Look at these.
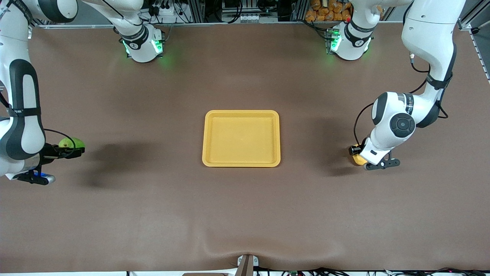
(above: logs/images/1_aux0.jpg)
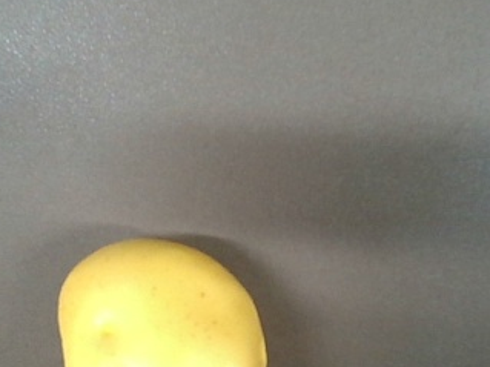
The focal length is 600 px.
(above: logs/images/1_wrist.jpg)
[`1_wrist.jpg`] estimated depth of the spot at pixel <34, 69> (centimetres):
15.9
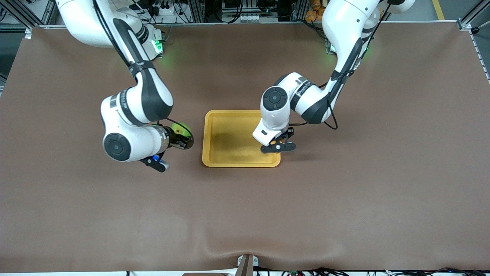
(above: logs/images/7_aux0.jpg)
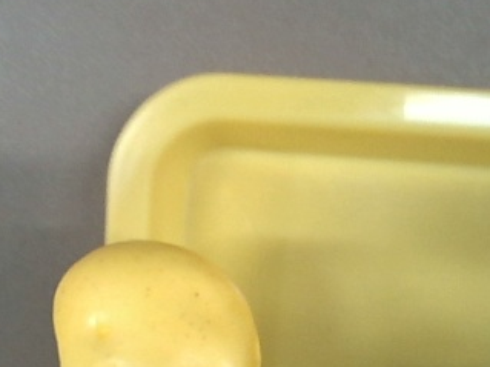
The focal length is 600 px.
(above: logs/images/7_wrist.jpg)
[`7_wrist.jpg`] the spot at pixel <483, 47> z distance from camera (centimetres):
22.0
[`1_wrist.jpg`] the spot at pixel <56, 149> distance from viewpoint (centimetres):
16.1
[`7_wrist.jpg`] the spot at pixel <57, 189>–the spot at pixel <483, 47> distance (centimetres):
16.2
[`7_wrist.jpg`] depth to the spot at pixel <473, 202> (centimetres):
22.4
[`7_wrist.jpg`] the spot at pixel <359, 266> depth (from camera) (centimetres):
22.5
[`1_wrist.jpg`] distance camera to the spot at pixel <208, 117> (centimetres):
16.0
